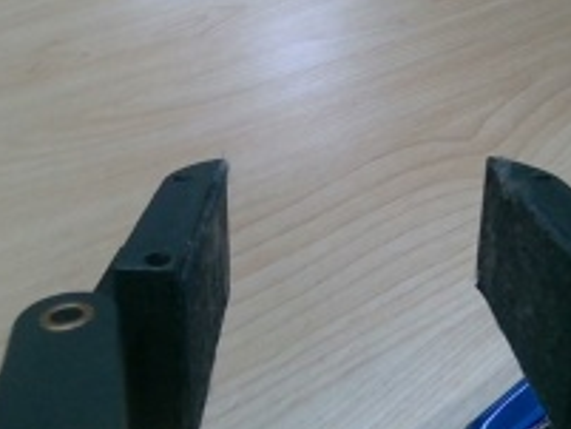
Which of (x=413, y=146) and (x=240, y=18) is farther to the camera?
(x=240, y=18)

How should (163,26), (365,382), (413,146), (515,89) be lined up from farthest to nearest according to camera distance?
(163,26)
(515,89)
(413,146)
(365,382)

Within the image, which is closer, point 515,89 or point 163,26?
point 515,89

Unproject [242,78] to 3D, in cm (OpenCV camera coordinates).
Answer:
(-2.3, -7.3, 32.5)

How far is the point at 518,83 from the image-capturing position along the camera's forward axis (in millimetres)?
325

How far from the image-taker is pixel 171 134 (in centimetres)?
29.5

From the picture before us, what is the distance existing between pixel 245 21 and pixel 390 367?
22.6 centimetres

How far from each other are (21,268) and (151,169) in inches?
2.77

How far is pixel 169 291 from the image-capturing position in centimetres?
7.2

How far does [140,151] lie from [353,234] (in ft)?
0.353

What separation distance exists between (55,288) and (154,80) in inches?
5.09

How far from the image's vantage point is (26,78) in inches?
12.66

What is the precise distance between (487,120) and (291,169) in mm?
105

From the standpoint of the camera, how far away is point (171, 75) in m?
0.325

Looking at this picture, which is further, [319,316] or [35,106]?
[35,106]

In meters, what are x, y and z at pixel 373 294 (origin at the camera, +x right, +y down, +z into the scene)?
(0.034, 0.030, 0.241)

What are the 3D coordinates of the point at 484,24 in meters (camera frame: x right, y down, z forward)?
(0.119, -0.114, 0.362)

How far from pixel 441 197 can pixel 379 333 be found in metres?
0.076

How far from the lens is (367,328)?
0.232m

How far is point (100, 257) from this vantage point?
0.250 meters

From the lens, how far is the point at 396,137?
0.974 feet

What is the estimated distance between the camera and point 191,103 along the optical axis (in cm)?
31.1

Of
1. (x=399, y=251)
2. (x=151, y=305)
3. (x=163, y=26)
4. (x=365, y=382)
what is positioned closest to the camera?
(x=151, y=305)
